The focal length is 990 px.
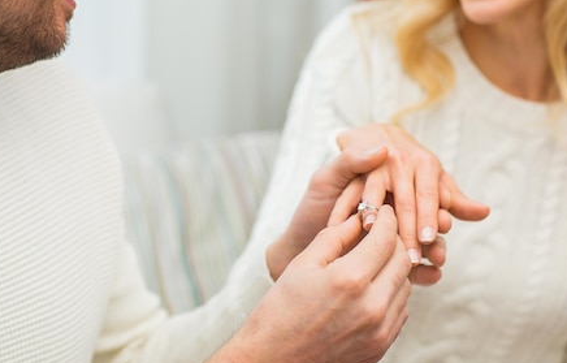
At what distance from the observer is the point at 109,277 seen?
1.26 m

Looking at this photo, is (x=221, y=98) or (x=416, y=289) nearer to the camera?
(x=416, y=289)

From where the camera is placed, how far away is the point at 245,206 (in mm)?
1987

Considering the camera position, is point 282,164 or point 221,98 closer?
point 282,164

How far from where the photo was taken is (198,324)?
1320 millimetres

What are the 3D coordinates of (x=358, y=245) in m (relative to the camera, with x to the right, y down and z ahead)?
(0.08, 0.07, 1.04)

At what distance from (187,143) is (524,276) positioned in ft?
2.58

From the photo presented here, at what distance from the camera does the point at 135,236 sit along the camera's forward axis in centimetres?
181

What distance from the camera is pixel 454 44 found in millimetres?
1619

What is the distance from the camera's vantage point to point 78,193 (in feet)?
4.03

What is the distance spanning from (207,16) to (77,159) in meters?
1.30

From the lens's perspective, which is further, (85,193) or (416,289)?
(416,289)

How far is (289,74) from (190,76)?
1.17 feet

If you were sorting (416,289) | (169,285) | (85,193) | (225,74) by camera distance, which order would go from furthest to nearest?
(225,74) > (169,285) > (416,289) > (85,193)

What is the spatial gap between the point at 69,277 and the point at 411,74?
668 mm

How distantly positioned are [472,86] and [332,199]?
18.5 inches

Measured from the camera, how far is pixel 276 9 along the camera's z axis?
2.70 m

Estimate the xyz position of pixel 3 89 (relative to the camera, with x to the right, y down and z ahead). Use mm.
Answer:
(-343, -113, 1207)

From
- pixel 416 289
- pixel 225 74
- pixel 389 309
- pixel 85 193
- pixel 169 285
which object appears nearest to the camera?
pixel 389 309

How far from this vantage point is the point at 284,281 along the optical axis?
1030 millimetres

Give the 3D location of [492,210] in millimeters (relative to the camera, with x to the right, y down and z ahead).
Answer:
(323, 44, 1523)

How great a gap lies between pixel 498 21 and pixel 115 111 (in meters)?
0.81

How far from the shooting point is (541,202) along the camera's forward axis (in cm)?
155
